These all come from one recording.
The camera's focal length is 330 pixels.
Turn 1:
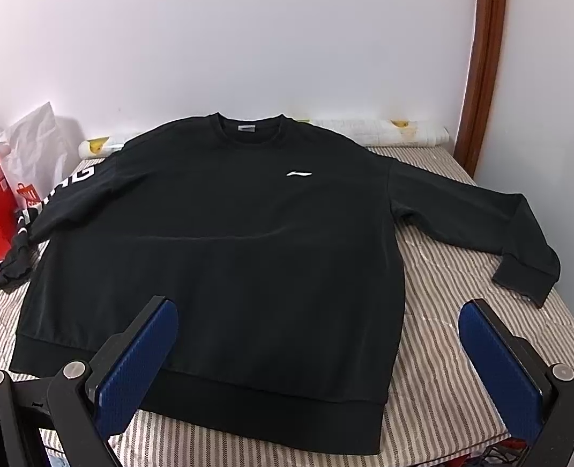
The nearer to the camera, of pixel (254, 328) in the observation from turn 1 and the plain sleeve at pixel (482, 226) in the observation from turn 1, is pixel (254, 328) in the observation from turn 1.
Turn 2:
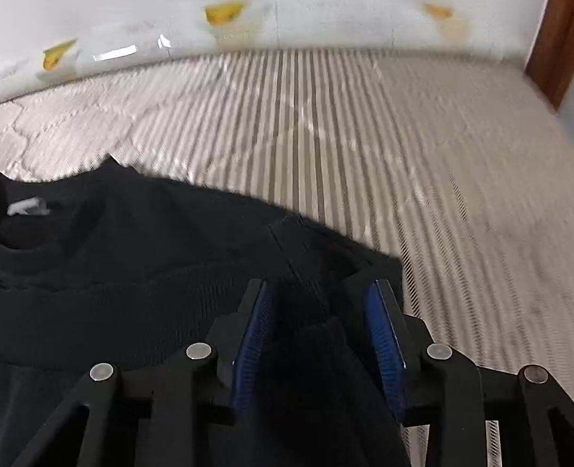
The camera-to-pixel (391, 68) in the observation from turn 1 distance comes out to 637 millimeters.
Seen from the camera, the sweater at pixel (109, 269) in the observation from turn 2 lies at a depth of 173 millimeters.
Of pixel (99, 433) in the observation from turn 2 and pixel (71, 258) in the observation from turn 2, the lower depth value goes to pixel (99, 433) in the observation from turn 2.
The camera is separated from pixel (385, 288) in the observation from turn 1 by 358 millimeters.
